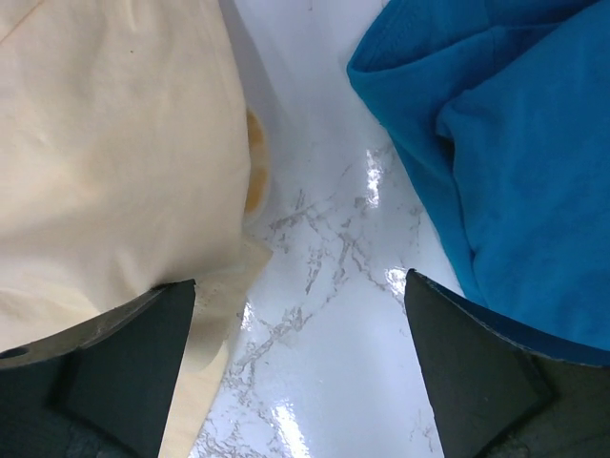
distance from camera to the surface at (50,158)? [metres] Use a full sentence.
The camera's distance to the surface at (50,158) comes out to 0.152 metres.
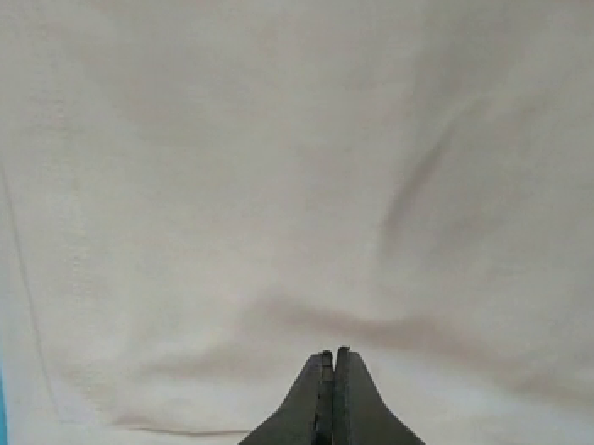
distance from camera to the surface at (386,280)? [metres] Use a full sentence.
The camera's distance to the surface at (386,280) comes out to 0.189 metres.
